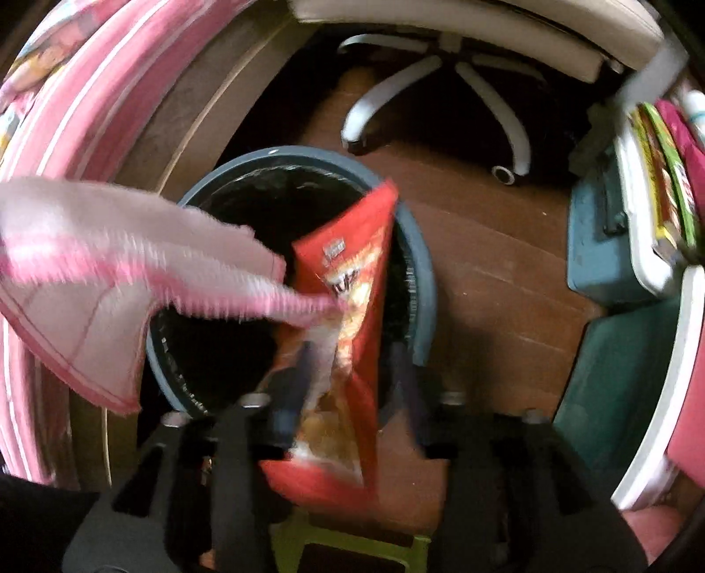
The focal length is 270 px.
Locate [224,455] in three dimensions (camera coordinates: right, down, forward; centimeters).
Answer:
(-3.2, 4.2, 5.1)

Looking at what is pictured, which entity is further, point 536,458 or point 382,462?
point 382,462

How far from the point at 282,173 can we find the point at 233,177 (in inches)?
1.91

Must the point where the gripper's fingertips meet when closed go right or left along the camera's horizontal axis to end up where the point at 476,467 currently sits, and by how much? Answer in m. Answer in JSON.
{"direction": "right", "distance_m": 0.027}

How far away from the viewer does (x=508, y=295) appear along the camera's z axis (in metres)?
0.456

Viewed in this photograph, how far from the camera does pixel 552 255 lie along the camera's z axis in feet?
1.474

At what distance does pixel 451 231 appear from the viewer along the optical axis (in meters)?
0.486

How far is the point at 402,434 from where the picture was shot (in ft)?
1.462

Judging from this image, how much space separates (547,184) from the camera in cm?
46.7

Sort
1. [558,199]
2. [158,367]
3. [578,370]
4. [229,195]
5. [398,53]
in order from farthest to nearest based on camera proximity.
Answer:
[398,53]
[558,199]
[578,370]
[229,195]
[158,367]

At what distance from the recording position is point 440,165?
50.6 cm

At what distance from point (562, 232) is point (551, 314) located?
178mm

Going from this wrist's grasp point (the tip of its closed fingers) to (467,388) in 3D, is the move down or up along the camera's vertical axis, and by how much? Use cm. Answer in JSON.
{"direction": "down", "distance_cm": 15.7}

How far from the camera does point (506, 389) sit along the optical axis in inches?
16.98

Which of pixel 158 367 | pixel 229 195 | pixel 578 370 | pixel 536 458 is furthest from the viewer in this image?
pixel 578 370

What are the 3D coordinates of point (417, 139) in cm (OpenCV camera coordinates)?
(13.8, -31.2, 52.0)

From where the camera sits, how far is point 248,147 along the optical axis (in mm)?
576

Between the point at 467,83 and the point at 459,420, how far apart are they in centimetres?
58.9

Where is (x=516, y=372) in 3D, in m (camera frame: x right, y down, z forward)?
(0.310, 0.168, 0.434)

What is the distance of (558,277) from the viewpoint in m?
0.442

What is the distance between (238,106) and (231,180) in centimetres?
25.5

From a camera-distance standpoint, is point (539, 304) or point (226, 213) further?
point (539, 304)

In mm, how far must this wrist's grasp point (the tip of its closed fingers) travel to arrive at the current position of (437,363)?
379

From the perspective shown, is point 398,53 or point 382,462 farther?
point 398,53

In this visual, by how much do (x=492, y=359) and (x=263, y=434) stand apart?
484mm

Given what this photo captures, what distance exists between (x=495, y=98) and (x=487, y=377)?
53.3cm

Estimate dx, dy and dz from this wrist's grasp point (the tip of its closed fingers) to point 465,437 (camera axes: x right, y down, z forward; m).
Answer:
(0.028, 0.003, -0.071)
